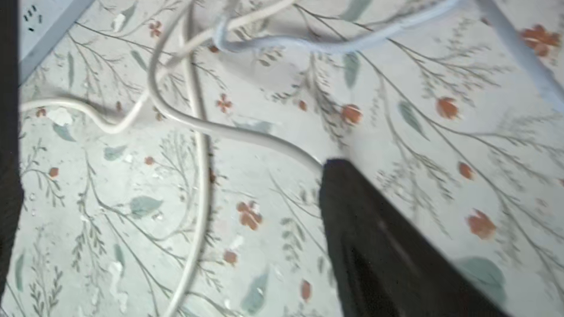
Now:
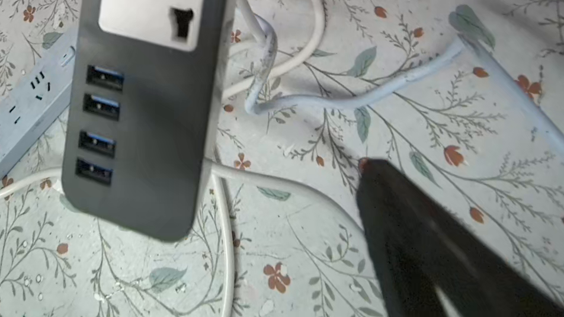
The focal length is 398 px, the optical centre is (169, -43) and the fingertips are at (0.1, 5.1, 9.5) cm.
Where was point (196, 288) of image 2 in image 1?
[172, 217]
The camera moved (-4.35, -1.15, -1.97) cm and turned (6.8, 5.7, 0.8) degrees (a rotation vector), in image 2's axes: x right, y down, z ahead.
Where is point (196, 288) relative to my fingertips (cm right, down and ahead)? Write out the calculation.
Match in image 1: (172, 217)
Lens distortion: small
Without the rotation = (172, 217) rotated by (-6.8, -5.7, -0.8) degrees = (135, 292)
Disparity in x = 135 - 196 = -61 px
Pixels from centre = 135 - 169 = -34 px
Depth = (focal length * move right - pixels from centre * move ahead) / disparity = (398 * (-4.35) - (-34) * (-1.97)) / (-61) = (-1731.3 - 66.98) / (-61) = -1798.28 / (-61) = 29.5 cm
Right of the camera ~ 2.0 cm
Down from the camera ~ 22.9 cm
Offset = (right, down, depth) - fingertips = (2.0, 22.9, 29.5) - (0.1, 5.1, 9.5) = (1.9, 17.8, 20.0) cm
Would closing now pinch that exact spot? no
